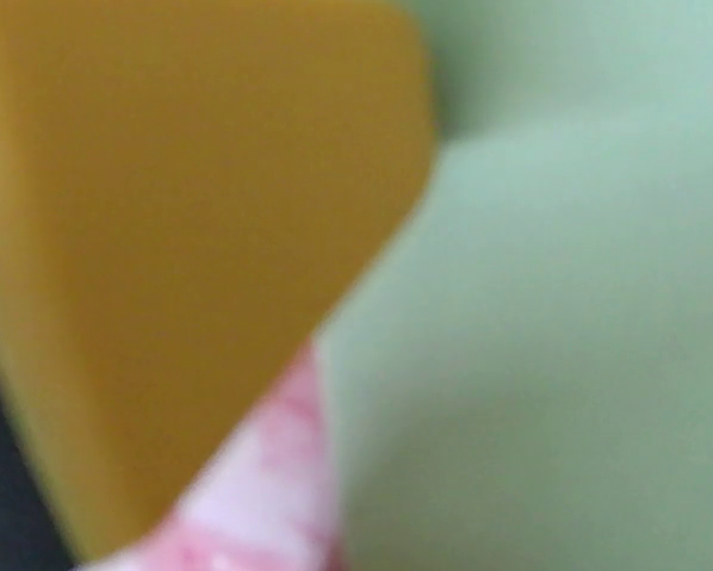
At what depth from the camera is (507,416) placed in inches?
2.73

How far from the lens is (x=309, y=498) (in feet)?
0.30

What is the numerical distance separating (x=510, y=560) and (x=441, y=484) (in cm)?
1.0

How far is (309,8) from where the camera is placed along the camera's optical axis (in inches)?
1.82

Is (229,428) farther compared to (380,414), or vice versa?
(380,414)

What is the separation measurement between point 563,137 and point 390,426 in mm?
35

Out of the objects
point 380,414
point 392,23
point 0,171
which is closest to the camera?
point 0,171

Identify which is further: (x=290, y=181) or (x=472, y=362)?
(x=472, y=362)

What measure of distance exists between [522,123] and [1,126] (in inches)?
1.60

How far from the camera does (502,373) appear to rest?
2.69 inches

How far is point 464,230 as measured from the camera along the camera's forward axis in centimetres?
6.7

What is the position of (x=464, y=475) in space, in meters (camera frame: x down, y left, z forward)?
(0.018, -0.010, 0.074)

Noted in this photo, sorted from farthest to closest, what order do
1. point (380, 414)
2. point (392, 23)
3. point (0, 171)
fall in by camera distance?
point (380, 414) > point (392, 23) > point (0, 171)

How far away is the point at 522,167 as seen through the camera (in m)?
0.06

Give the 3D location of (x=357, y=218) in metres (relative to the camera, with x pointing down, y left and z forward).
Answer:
(-0.004, 0.000, 0.053)

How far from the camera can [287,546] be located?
97 mm

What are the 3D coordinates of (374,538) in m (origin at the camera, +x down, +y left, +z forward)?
(0.028, -0.002, 0.085)

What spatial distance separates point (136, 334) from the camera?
0.04 metres

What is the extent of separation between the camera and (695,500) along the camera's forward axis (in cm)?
5.9

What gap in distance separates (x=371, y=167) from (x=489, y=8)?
0.02 metres

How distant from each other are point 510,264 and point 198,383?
0.101 ft

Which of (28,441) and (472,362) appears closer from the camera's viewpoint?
(28,441)
